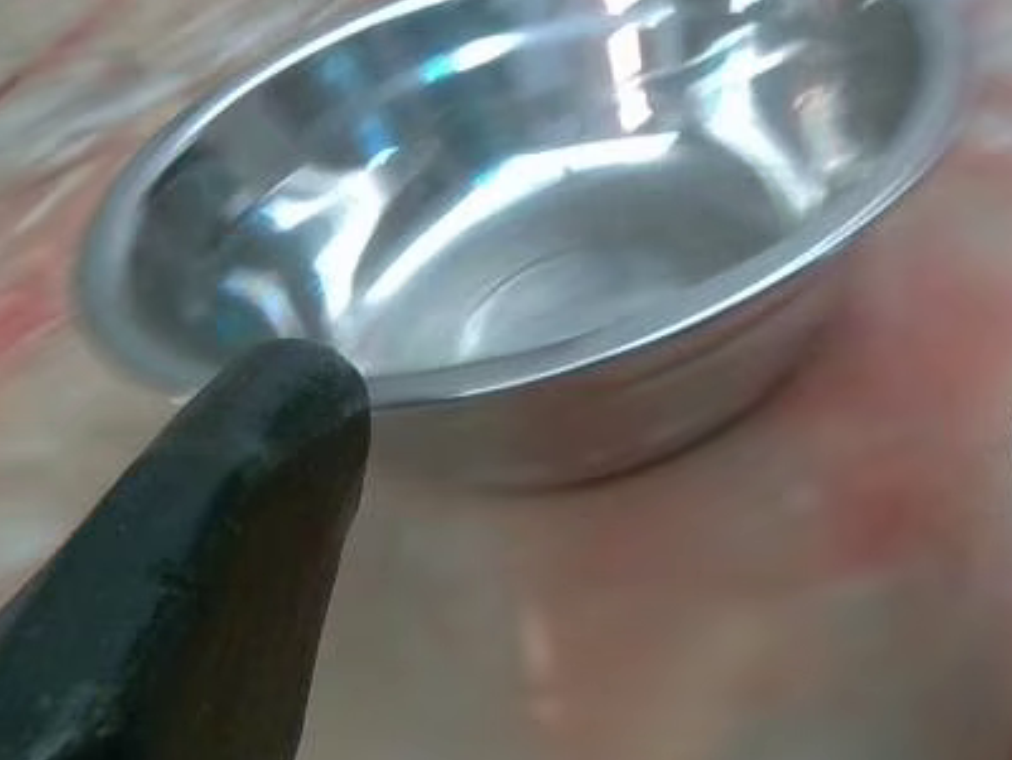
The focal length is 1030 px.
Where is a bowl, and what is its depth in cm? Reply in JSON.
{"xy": [548, 178], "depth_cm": 19.5}
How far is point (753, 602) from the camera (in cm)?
12.6
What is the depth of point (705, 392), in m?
0.139
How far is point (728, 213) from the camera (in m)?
0.178
